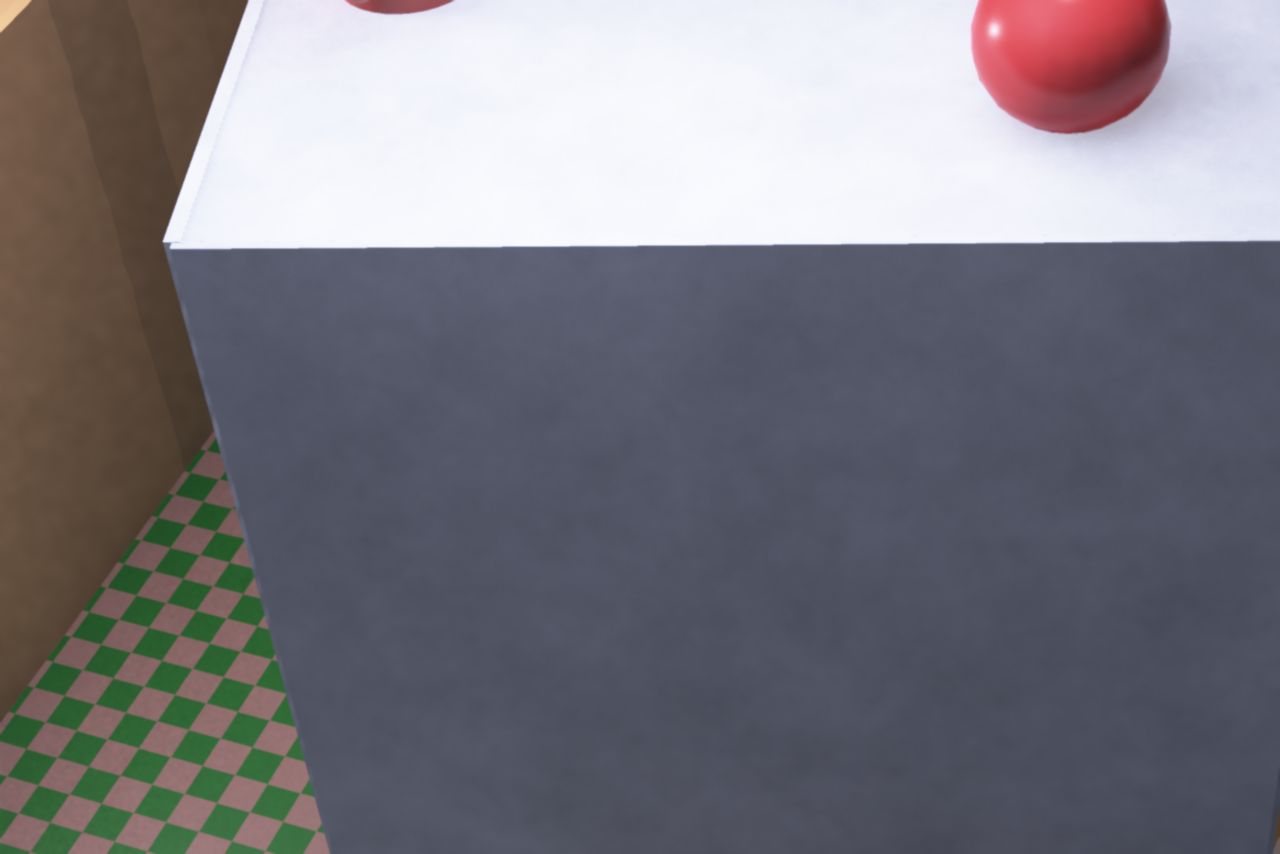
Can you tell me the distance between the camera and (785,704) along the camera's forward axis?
1.100 m

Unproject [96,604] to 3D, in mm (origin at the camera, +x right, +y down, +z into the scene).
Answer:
(-332, 109, 1542)

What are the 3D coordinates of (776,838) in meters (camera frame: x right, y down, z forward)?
(0.063, 0.190, 1.166)

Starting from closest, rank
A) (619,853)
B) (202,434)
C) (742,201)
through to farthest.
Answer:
(742,201), (619,853), (202,434)

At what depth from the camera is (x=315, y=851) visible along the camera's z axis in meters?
1.390

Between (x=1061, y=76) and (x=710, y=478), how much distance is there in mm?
215

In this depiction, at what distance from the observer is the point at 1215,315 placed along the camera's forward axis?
36.51 inches

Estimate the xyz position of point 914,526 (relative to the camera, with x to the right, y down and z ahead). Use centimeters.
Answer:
(11.1, 4.0, 101.7)

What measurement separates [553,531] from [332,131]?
0.186 metres

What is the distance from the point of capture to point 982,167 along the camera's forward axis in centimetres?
94.6

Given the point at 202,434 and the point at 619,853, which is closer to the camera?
the point at 619,853

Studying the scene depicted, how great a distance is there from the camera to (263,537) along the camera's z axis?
3.466 ft

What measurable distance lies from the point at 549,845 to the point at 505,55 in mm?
383

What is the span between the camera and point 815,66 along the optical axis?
1001 millimetres

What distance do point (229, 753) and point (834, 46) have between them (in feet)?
2.086

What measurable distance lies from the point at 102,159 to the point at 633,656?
546 millimetres

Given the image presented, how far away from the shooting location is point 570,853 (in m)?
1.188

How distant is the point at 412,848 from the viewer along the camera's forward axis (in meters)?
1.197

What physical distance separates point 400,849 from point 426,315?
0.341m

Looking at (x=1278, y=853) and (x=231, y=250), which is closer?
(x=231, y=250)

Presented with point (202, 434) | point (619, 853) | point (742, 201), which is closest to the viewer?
point (742, 201)

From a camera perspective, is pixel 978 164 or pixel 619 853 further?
pixel 619 853

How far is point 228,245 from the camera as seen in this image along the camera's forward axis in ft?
3.113
